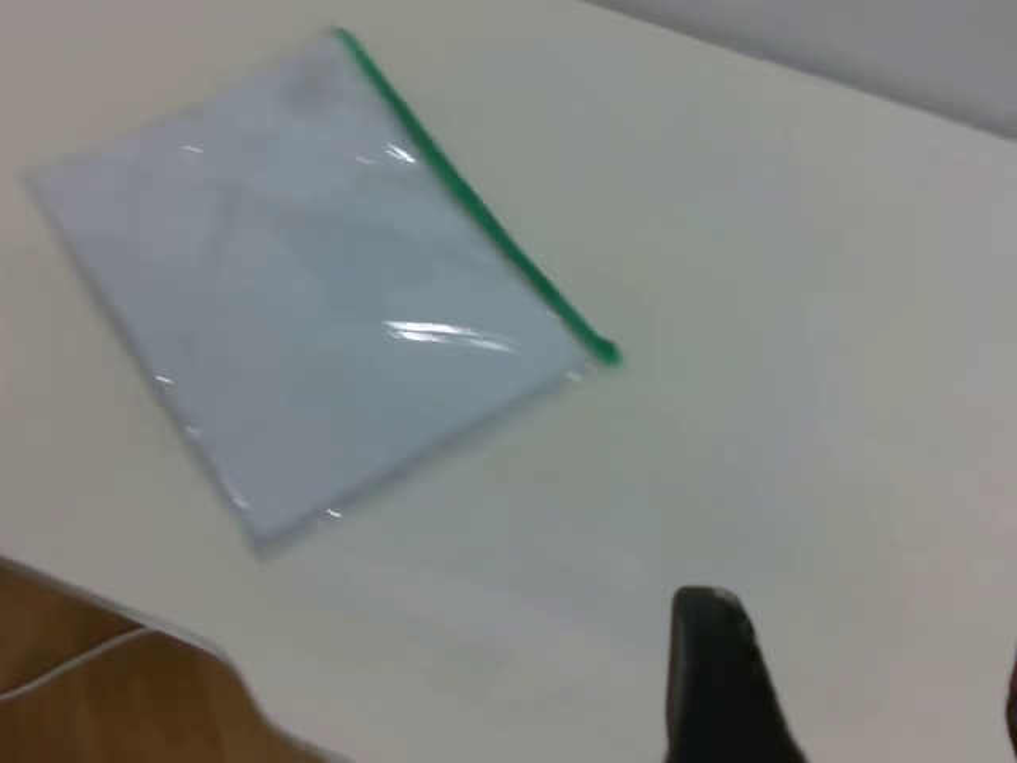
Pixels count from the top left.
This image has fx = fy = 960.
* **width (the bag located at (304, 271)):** 219 millimetres
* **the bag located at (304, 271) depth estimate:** 549 millimetres
